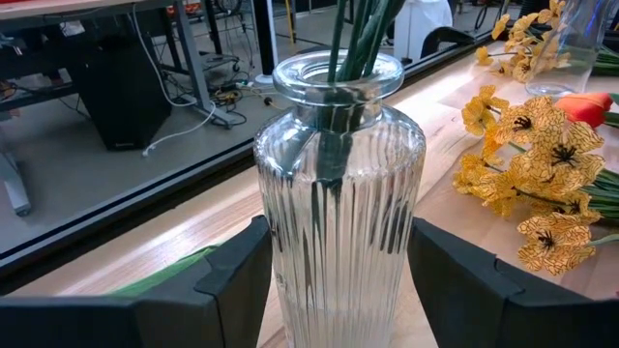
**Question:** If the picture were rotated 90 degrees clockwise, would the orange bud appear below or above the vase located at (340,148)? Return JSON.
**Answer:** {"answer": "below"}

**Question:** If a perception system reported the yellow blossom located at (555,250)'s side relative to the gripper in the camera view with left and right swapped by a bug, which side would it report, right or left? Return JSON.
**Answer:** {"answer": "left"}

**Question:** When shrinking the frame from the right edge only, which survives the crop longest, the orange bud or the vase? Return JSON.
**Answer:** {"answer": "the vase"}

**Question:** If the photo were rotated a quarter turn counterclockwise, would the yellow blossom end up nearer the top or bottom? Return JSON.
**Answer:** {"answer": "top"}

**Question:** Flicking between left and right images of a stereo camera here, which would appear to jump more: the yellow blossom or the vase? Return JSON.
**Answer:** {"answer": "the vase"}

